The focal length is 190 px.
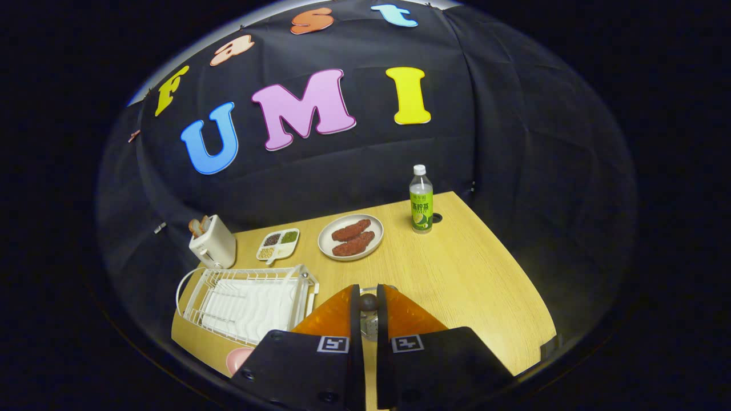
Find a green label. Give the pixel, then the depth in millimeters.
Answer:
(421, 199), 454 millimeters

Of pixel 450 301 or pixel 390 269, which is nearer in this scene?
pixel 450 301

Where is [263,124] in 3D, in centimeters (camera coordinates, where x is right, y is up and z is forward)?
(-38.6, 36.8, 52.1)

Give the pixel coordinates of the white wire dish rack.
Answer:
[251, 299]

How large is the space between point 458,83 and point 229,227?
1301mm

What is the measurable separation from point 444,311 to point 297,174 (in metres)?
0.679

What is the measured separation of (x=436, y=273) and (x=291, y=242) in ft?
1.496

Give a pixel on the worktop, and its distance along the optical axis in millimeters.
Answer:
(457,274), 370 millimeters

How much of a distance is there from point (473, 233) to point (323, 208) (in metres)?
0.571

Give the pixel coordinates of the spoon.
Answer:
(368, 301)

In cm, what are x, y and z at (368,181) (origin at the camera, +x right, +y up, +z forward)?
(-0.8, 14.3, 72.5)

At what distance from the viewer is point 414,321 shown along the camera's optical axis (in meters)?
0.084

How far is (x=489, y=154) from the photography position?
688 millimetres

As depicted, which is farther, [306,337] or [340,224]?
[340,224]

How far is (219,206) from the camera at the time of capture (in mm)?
667

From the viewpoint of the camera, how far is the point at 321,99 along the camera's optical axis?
0.515m

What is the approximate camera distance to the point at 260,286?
413mm

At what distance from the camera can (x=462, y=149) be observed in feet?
2.329

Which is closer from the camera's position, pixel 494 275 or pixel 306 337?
pixel 306 337

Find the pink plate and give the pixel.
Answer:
[239, 359]

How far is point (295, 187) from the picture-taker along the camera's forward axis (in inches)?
27.11

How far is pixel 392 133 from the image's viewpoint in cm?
63.3
